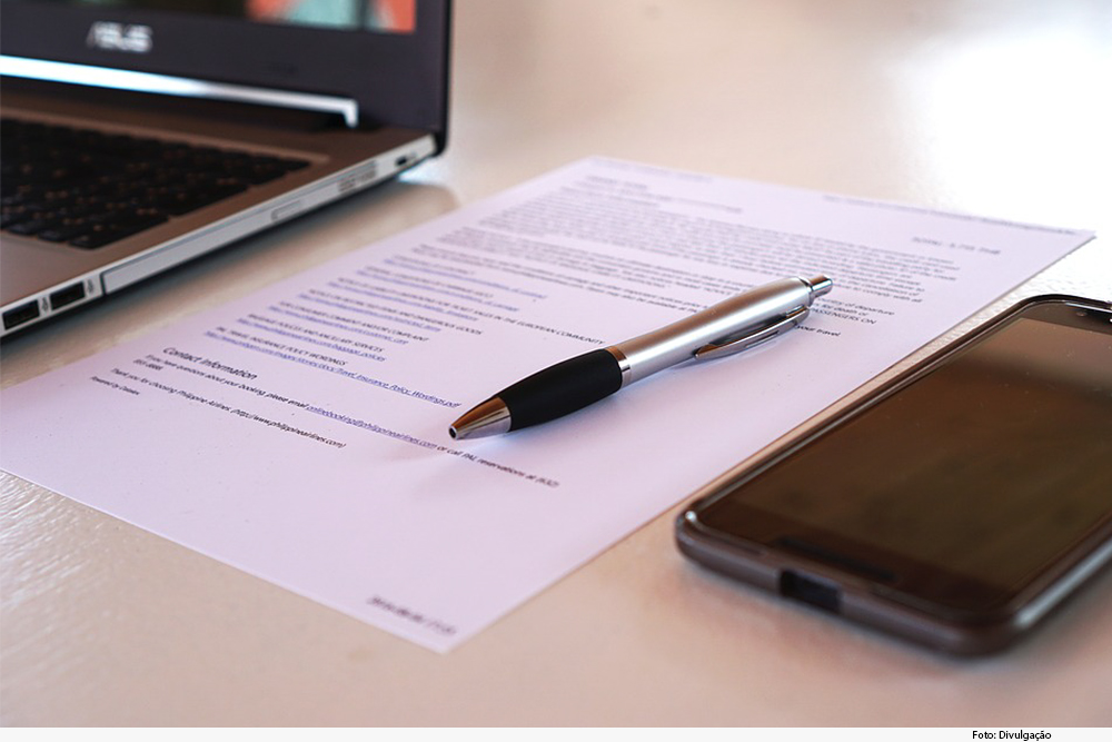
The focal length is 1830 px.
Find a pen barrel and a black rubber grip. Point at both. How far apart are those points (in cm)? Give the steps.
Pen barrel: at (712, 327), depth ≈ 51.8 cm
Black rubber grip: at (562, 388), depth ≈ 48.8 cm
Offset across the image ≈ 4.6 cm
Depth offset = 51.8 − 48.8 = 3.0 cm
Straight-line distance = √(offset across the image² + depth offset²) = √(4.6² + 3.0²) = 5.5 cm
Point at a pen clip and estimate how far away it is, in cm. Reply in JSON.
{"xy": [752, 336], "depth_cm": 52.5}
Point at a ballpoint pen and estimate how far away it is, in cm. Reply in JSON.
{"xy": [645, 356], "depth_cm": 50.3}
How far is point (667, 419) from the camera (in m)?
0.488
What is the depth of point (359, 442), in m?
0.490
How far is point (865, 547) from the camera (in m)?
0.413
